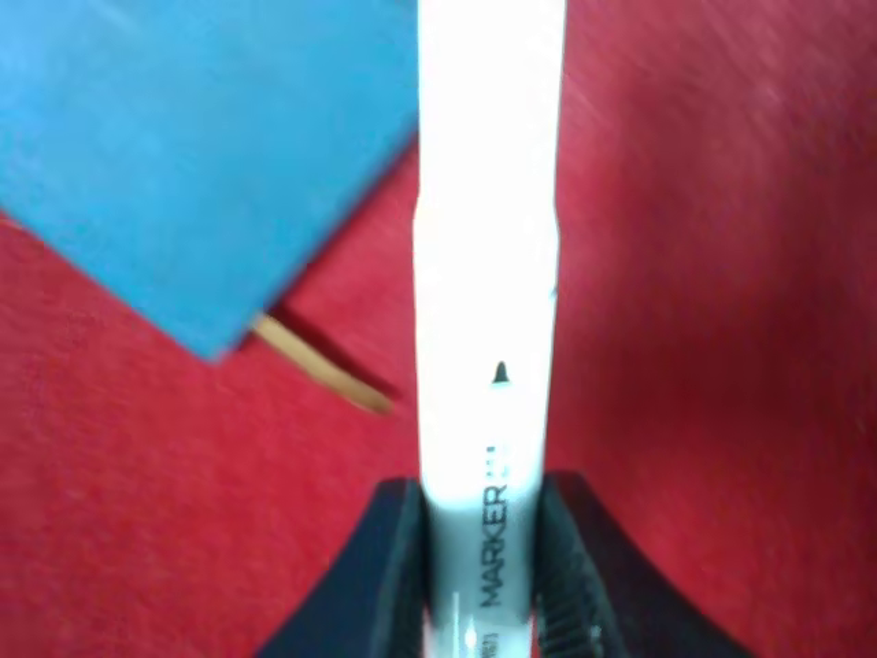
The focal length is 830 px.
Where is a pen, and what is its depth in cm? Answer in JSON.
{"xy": [487, 273], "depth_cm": 9.0}
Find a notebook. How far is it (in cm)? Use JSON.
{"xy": [207, 152], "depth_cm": 19.7}
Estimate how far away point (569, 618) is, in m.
0.088
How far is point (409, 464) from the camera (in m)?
0.242
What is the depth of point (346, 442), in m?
0.239
